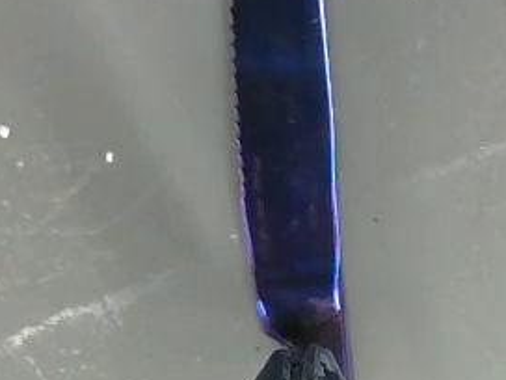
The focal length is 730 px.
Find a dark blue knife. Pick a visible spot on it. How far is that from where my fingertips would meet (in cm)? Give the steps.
Where the fingertips would meet: pixel (300, 367), depth: about 14.9 cm
Dark blue knife: pixel (279, 28), depth: about 13.9 cm
Ahead = object depth - fingertip depth = 13.9 - 14.9 = -1.0 cm
Right of the fingertips: about -0.4 cm
Down from the fingertips: about -6.6 cm
Distance = sqrt(ahead^2 + right^2 + down^2) = sqrt((-1.0)^2 + (-0.4)^2 + (-6.6)^2) = 6.7 cm
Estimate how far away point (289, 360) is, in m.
0.140
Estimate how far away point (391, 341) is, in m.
0.166
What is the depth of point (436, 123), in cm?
14.8
